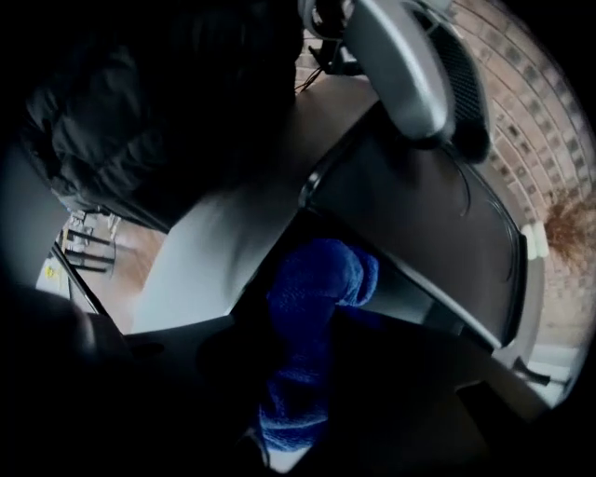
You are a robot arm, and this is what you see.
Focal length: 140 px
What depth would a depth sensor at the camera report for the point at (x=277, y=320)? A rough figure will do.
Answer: 81 mm
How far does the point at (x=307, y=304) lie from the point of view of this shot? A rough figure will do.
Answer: 83 mm
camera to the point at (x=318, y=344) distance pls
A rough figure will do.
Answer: 70 mm
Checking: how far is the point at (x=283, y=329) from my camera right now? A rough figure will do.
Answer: 78 mm
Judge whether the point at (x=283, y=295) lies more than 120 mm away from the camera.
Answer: No
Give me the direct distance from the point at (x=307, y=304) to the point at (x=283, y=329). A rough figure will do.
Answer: 22 mm
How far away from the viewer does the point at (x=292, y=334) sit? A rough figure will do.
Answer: 75 mm
